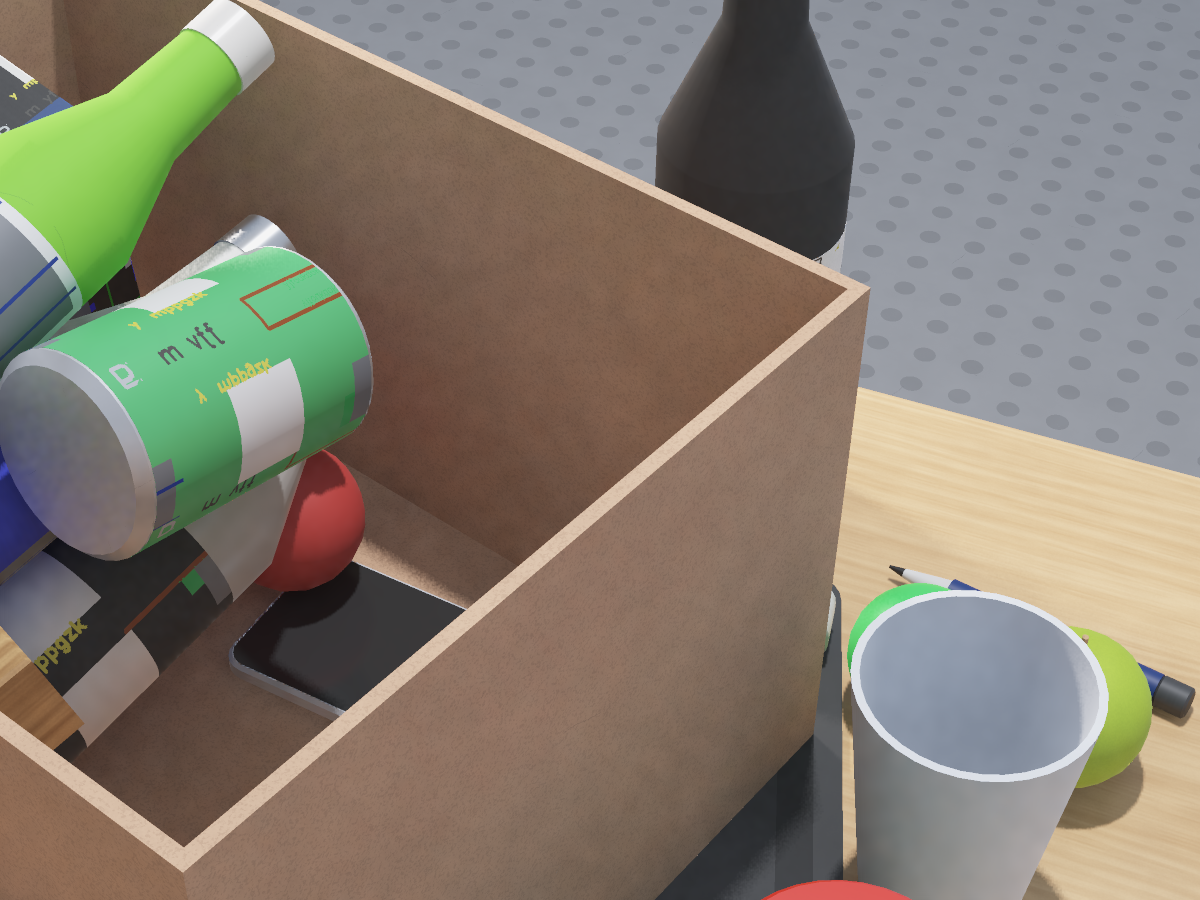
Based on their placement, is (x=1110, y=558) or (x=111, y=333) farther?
(x=1110, y=558)

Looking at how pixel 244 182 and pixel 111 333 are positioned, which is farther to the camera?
pixel 244 182

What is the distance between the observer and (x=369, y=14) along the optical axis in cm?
255.2

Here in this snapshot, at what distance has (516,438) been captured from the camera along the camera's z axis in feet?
2.790

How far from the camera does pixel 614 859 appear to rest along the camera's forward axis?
2.391 feet

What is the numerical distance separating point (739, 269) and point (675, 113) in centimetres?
11.2

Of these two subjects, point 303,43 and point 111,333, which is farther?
point 303,43

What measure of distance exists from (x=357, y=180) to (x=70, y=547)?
18.1 cm

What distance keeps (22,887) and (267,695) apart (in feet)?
0.819

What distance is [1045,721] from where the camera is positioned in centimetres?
75.5

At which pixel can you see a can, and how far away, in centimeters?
[183,400], 67.6 centimeters

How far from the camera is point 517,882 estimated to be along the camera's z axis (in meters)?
0.672

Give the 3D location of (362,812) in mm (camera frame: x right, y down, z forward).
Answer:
(-64, 97, 571)

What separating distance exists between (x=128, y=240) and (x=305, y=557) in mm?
168

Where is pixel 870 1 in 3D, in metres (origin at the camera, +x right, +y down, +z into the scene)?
(0.329, -0.545, 2.595)

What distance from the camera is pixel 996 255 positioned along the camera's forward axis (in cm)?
221.5

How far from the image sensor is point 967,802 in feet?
2.280

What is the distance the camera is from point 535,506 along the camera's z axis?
0.867 meters
